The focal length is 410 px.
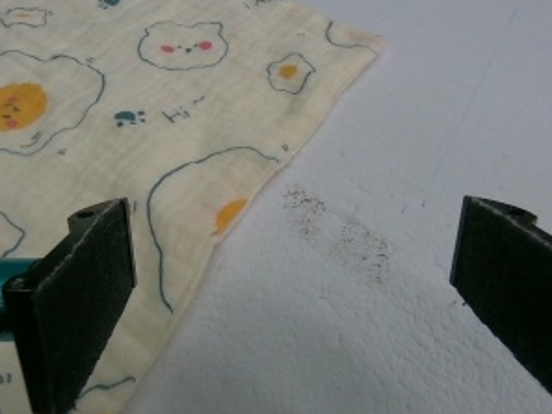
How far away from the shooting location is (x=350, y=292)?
146mm

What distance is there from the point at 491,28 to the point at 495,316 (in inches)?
9.90

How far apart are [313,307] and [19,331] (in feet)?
0.320

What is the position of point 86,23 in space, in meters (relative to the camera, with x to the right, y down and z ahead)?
(-0.116, -0.112, 0.238)

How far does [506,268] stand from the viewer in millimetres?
83

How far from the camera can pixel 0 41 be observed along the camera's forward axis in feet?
0.718

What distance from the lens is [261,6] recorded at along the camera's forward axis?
0.875 ft

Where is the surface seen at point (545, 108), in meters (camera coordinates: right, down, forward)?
(0.143, -0.053, 0.223)

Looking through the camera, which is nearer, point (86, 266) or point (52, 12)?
point (86, 266)

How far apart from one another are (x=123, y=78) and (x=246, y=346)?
0.505ft

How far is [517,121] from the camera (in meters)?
0.215

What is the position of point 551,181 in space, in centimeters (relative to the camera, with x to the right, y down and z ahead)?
(12.4, -1.2, 19.0)

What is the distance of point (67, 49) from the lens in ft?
0.720

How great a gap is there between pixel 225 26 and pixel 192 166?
11.9 cm

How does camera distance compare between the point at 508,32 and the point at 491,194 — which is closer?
the point at 491,194

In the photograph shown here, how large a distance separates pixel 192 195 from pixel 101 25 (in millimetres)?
148

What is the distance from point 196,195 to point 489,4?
0.265 metres

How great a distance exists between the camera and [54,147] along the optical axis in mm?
174

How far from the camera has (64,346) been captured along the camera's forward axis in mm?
66

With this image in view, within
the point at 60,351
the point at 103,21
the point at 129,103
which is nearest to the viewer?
the point at 60,351

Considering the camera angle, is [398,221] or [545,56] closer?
[398,221]

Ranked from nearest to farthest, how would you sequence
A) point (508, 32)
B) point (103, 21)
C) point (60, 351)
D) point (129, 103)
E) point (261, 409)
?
point (60, 351)
point (261, 409)
point (129, 103)
point (103, 21)
point (508, 32)

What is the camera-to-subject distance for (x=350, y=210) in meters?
0.168
